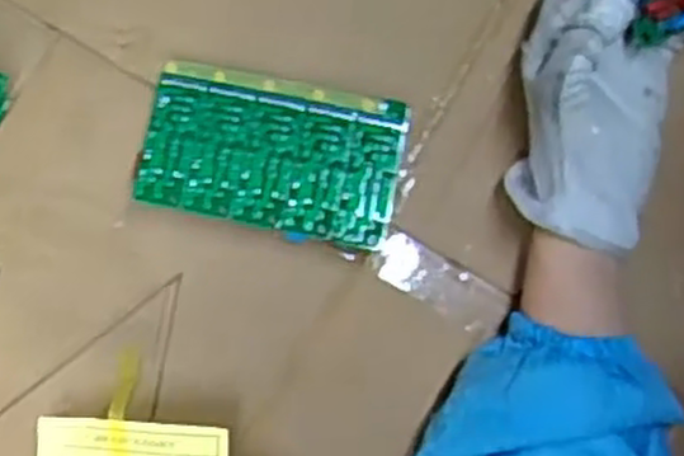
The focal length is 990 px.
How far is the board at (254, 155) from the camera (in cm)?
51.6
